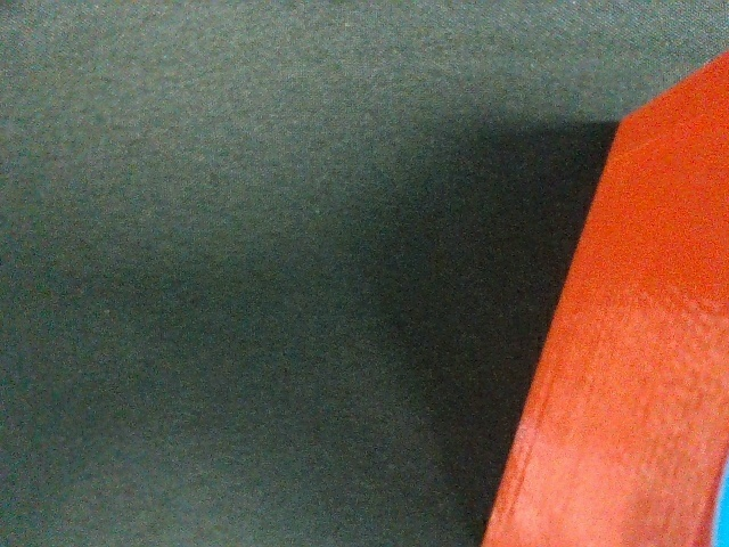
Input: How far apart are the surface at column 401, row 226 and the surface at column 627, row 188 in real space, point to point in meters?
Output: 0.047 m
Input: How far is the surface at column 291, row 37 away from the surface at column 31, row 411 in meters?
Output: 0.101 m
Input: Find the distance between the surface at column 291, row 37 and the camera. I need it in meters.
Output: 0.154 m
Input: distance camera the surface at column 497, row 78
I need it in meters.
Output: 0.154 m
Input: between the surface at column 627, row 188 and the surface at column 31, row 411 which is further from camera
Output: The surface at column 31, row 411
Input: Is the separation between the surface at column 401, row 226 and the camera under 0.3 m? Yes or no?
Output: Yes
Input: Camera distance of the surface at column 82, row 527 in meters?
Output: 0.155 m
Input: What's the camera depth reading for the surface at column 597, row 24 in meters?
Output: 0.153 m
